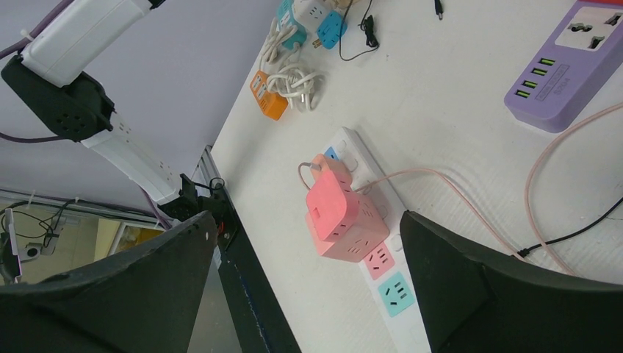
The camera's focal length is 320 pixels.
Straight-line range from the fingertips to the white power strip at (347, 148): 11 in.
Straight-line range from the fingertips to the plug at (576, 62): 10 in.
